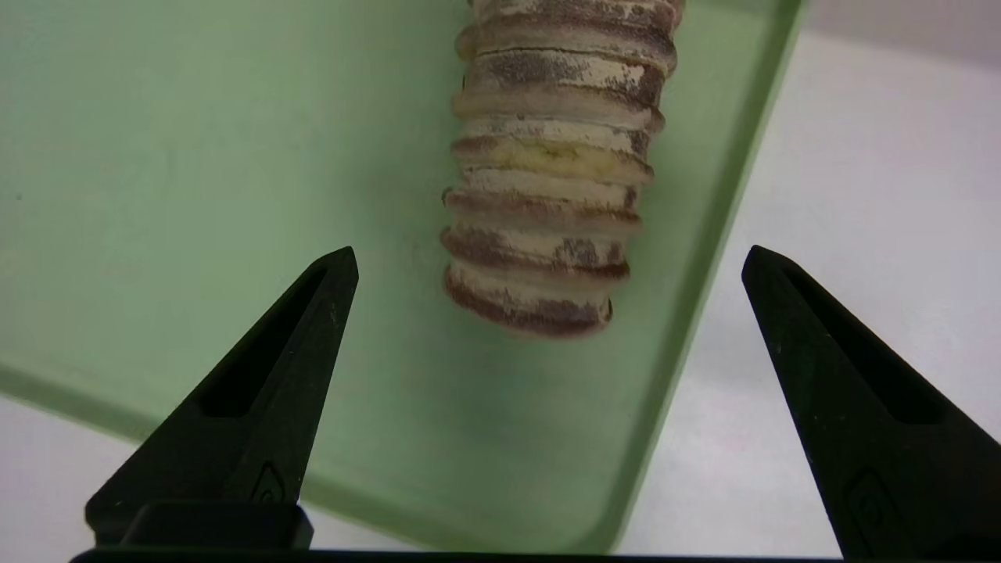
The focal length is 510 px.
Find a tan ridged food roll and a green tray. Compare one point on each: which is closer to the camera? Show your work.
Tan ridged food roll: at (572, 59), depth ≈ 14.3 cm
Green tray: at (231, 127), depth ≈ 20.5 cm
Depths: 14.3 < 20.5
Closer: tan ridged food roll
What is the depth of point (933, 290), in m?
0.178
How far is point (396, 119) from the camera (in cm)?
19.5
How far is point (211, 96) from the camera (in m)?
0.205
